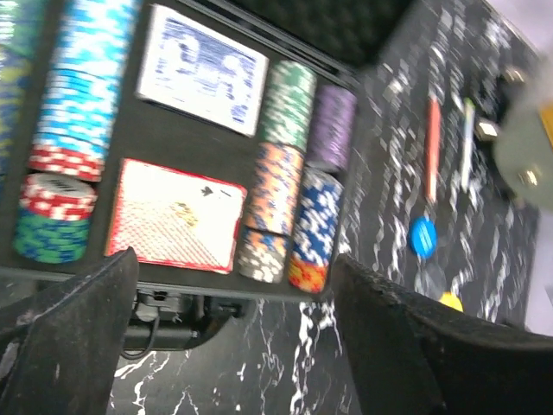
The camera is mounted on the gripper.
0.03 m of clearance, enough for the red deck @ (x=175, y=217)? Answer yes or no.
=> No.
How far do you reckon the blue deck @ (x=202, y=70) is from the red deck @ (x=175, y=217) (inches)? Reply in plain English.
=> The distance of the blue deck @ (x=202, y=70) from the red deck @ (x=175, y=217) is about 4.2 in.
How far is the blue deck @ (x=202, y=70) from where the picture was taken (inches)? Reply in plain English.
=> The z-distance from the camera to the blue deck @ (x=202, y=70) is 10.4 in.
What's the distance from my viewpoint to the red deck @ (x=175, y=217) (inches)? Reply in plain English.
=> The distance between the lens and the red deck @ (x=175, y=217) is 10.1 in.
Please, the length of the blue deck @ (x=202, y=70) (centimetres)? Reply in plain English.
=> The longest measurement of the blue deck @ (x=202, y=70) is around 9.4 cm.
